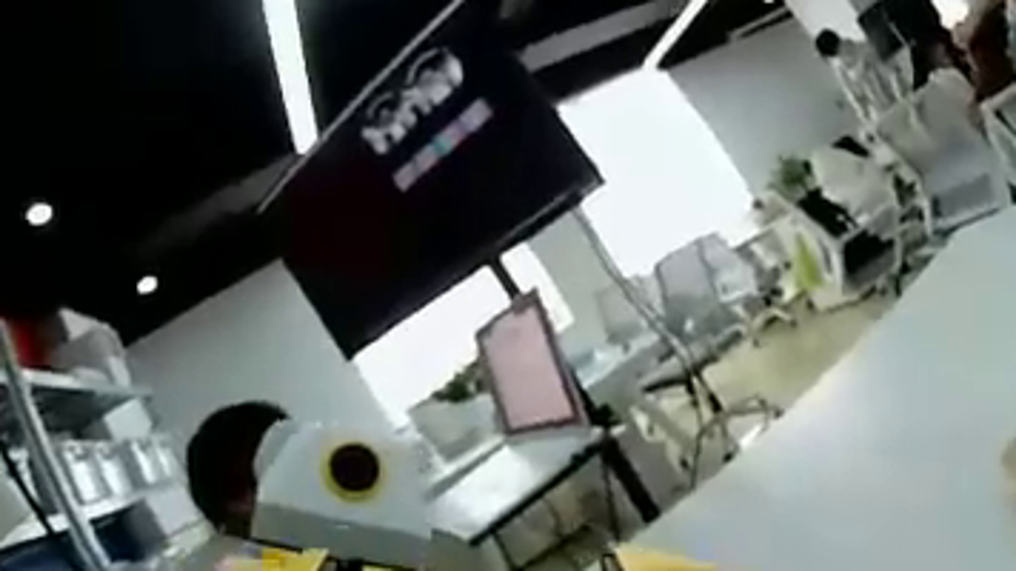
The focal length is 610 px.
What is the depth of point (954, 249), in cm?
84.1
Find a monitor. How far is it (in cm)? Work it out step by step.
Position in the image: (523, 364)
Edges: (502, 315), (547, 426)
Size in the image = √((547 - 502)² + (426 - 315)²) = 120 px
Physical size ≈ 20.7 cm
Depth = focal length × physical size / size in the image = 610 × 20.7 / 120 = 105.2 cm
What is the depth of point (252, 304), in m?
4.67
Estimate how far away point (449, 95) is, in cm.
87.9
